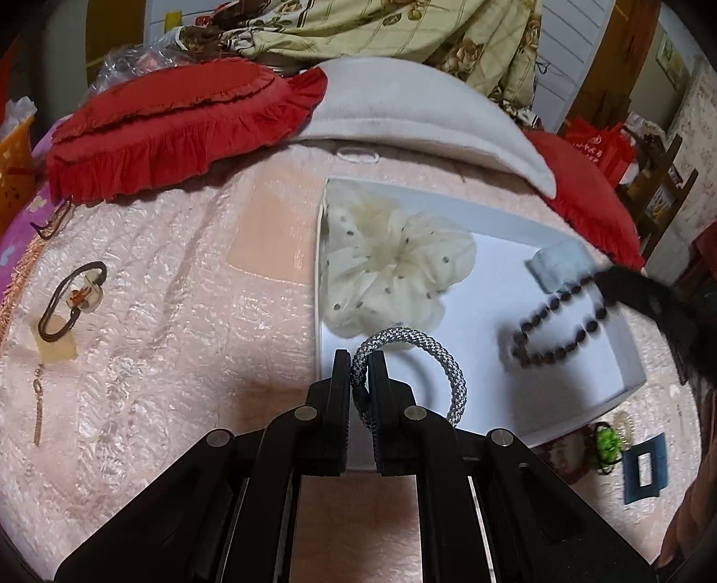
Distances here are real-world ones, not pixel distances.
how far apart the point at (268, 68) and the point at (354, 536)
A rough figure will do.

Looks like 0.45 meters.

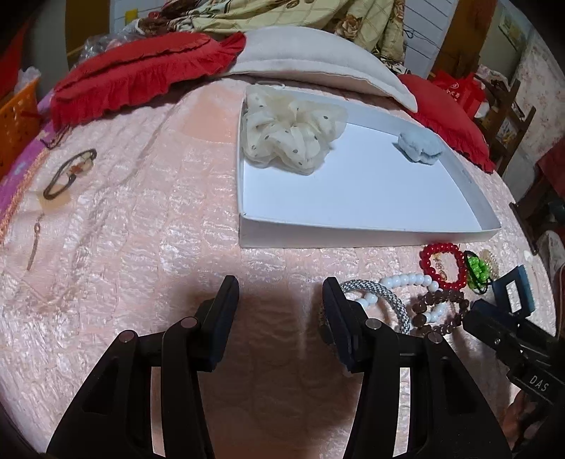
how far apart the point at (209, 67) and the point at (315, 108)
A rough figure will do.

Looks like 0.18 meters.

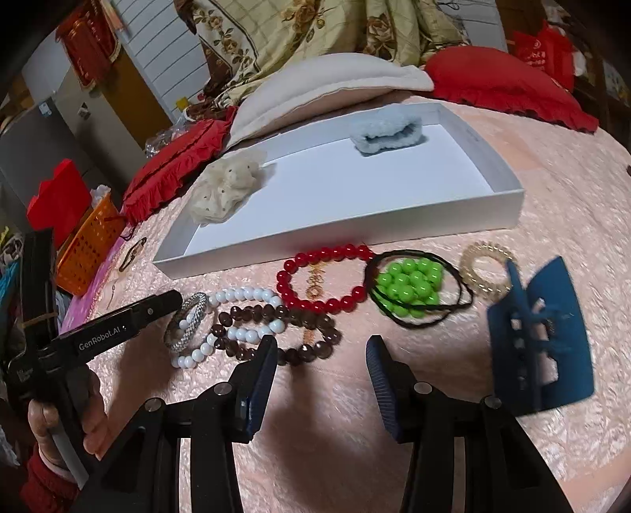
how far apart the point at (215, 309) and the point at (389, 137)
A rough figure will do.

Looks like 0.23 meters.

